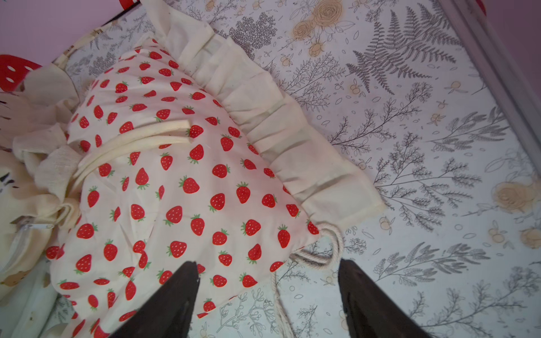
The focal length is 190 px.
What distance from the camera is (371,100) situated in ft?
0.810

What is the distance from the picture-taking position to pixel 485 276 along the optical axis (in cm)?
19.4

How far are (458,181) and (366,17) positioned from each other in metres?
0.230

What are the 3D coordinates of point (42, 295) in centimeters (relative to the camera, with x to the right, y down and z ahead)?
(-37.1, 19.7, 31.2)

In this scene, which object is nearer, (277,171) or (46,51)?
(277,171)

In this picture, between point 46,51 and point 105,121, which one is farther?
point 46,51

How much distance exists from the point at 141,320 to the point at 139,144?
0.202m

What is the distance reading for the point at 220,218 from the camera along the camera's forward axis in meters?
0.200

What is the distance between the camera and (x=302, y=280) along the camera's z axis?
0.791 ft

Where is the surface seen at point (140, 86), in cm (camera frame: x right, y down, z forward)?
(-17.8, -10.6, 26.6)

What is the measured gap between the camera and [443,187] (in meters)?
0.213

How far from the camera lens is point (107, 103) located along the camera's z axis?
25.2 centimetres

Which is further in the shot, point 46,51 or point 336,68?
point 46,51

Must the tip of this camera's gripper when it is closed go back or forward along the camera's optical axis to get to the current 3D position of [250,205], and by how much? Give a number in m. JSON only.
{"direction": "forward", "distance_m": 0.113}

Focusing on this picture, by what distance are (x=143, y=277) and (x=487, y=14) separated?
501 mm

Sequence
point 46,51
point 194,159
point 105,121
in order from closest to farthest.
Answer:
point 194,159
point 105,121
point 46,51

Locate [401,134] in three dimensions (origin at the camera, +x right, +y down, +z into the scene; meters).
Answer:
(0.165, -0.038, 0.232)

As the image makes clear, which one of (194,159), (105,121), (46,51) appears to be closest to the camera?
(194,159)

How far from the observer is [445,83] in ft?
0.745

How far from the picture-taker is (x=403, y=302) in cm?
20.9

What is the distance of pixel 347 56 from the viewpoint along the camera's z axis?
264mm

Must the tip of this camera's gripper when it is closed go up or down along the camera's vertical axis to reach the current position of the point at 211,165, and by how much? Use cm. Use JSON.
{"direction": "up", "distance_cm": 5.3}

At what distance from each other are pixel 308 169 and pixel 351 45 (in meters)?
0.175

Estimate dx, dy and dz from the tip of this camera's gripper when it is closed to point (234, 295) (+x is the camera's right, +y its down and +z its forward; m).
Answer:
(-0.039, 0.089, 0.127)

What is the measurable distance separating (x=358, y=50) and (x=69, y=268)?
0.431 m

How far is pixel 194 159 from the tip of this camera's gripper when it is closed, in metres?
0.151

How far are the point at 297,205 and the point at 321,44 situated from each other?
0.220 meters
